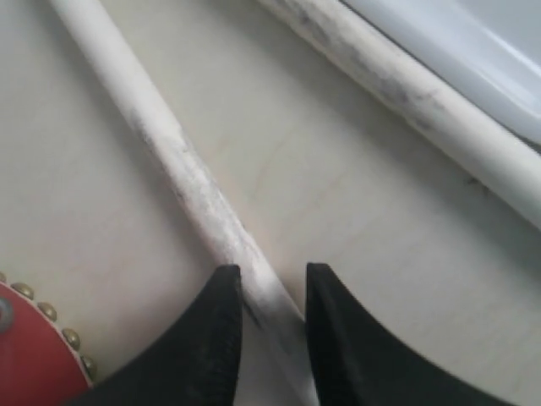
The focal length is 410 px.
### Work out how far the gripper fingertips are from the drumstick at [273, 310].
The drumstick at [273, 310] is 0.5cm away.

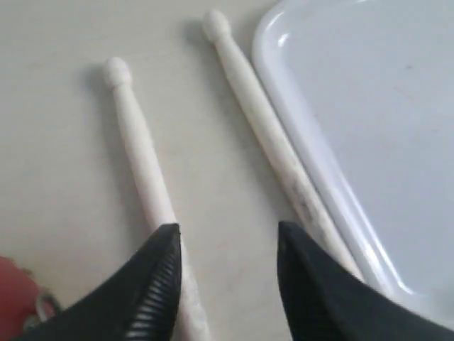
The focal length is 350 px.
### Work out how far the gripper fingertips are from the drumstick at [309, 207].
The drumstick at [309, 207] is 7.3cm away.

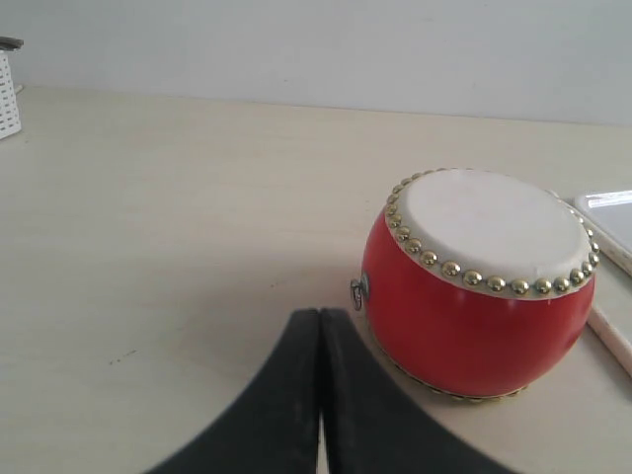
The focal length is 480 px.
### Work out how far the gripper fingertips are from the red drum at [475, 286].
The red drum at [475, 286] is 13.8cm away.

